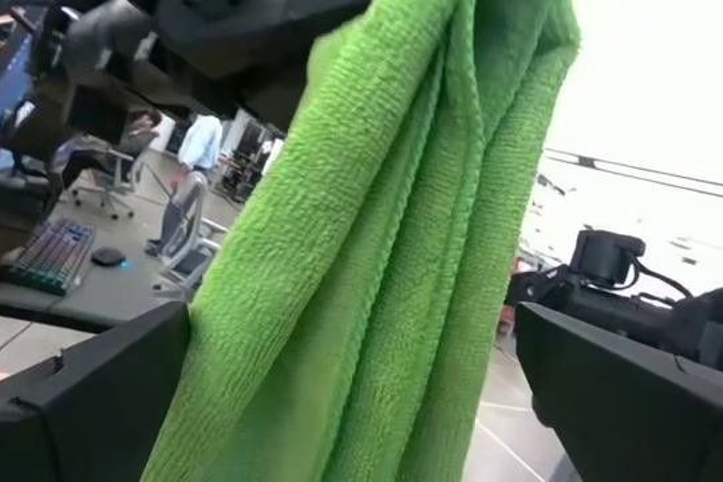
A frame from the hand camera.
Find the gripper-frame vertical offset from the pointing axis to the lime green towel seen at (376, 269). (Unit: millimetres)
Up 12 mm
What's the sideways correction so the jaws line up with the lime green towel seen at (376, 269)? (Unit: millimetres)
Right 6 mm
